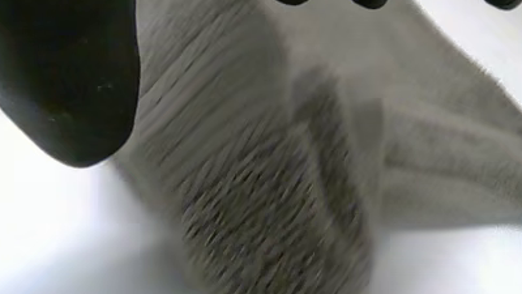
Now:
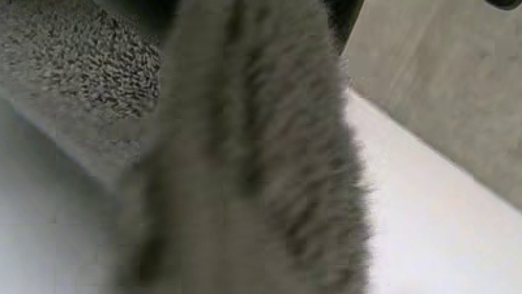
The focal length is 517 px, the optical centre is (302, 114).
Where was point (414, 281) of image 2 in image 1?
out of view
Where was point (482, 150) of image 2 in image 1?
out of view
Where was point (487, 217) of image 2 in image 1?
out of view
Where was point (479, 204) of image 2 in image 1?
out of view
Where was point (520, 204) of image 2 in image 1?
out of view
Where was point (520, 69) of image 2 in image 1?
out of view
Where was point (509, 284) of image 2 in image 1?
out of view
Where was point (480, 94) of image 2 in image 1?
out of view
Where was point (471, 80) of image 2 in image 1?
out of view
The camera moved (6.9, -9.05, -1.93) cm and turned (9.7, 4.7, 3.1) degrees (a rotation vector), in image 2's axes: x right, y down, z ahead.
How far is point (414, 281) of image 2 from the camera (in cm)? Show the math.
Match in image 1: out of view, so can't triangulate
Depth by eye ≈ 49.7 cm
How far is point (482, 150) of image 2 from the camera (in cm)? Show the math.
Match in image 1: out of view, so can't triangulate
Depth by eye ≈ 71.1 cm
